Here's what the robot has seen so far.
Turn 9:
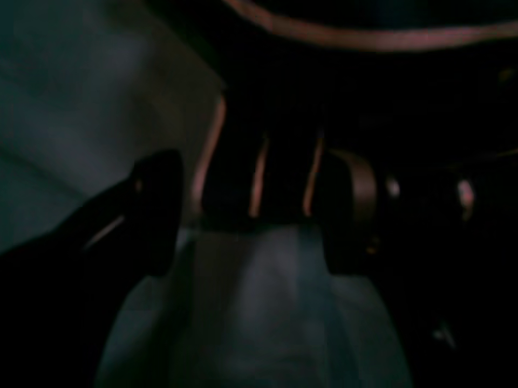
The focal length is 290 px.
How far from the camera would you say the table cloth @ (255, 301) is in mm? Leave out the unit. 155
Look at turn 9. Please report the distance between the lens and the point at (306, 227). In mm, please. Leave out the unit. 149
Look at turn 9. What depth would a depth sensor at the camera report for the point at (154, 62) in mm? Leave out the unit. 162
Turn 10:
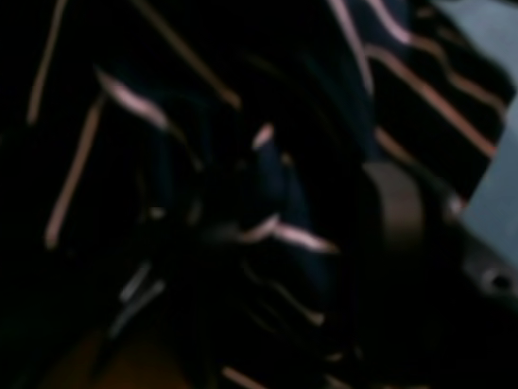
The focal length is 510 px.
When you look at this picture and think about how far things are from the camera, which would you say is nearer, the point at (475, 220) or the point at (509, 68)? point at (475, 220)
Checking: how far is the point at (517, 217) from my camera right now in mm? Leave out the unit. 296
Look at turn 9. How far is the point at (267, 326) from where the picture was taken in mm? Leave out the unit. 154
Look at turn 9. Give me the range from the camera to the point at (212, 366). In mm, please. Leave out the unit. 159
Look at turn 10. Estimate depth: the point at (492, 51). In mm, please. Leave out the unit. 328
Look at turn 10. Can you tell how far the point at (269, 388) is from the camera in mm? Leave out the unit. 205
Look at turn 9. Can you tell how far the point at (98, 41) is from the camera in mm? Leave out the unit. 168
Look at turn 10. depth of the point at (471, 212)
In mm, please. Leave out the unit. 286
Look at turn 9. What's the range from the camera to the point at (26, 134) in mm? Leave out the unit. 175
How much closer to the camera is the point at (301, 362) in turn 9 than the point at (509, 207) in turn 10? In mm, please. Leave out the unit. 145
